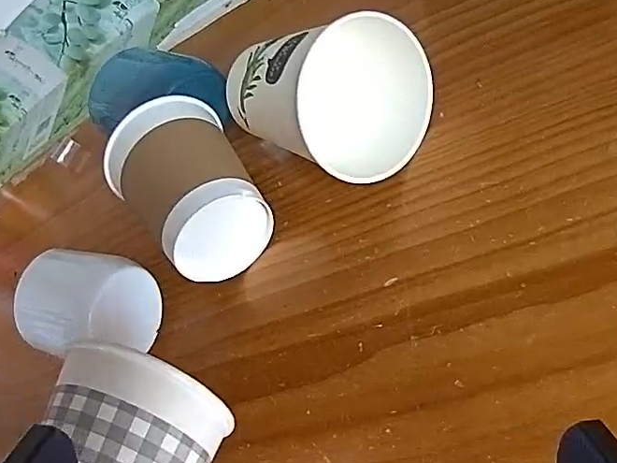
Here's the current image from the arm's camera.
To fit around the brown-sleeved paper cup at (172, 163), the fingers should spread 0.05 m.
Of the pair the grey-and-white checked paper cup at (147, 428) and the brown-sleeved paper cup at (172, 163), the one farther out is the brown-sleeved paper cup.
